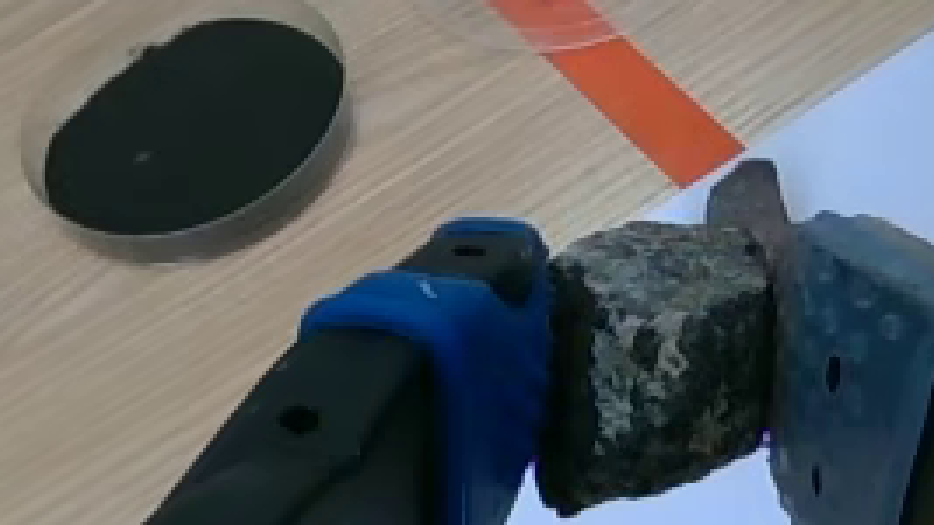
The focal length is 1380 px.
gripper opening for the mineral at (659,369):
0.9 inches
camera range to the mineral at (659,369):
5.4 inches
